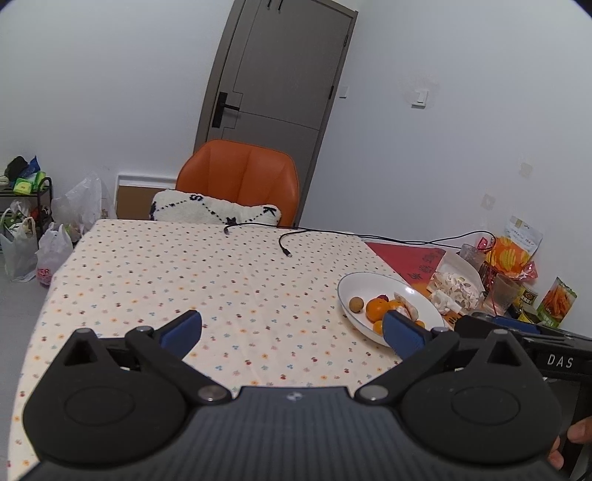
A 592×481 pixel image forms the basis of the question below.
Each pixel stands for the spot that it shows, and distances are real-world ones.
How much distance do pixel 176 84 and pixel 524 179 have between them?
182.2cm

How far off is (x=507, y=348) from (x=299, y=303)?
39.0 centimetres

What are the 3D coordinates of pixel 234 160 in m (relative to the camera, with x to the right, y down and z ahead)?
(-0.238, -0.341, 1.025)

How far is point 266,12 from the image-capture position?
1289 mm

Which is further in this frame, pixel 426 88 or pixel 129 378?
pixel 426 88

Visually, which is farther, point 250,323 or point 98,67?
point 98,67

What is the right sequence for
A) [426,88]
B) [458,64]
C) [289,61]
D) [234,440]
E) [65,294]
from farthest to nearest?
[289,61] → [426,88] → [458,64] → [65,294] → [234,440]

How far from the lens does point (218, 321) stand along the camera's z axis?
36.1cm

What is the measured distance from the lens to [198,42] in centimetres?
126.6

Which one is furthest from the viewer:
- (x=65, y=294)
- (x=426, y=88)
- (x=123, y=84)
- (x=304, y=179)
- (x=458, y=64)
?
(x=304, y=179)

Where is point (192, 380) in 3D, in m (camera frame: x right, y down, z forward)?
(-0.027, 0.035, 0.064)

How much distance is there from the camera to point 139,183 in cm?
149.7

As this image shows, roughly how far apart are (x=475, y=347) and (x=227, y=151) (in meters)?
1.078

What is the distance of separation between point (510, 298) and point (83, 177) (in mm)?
2165

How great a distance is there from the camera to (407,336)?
108mm

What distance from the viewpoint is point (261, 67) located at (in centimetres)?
149.0

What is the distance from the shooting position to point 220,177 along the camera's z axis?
1.019m

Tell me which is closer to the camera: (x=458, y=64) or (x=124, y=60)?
(x=458, y=64)

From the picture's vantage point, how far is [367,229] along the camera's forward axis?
146.0cm

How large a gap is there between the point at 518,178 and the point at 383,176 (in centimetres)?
73.6

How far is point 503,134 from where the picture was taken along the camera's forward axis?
0.751 m

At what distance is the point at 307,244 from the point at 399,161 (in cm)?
86.8

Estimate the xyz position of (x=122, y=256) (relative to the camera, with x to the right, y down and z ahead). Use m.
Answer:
(-0.307, 0.015, 0.421)
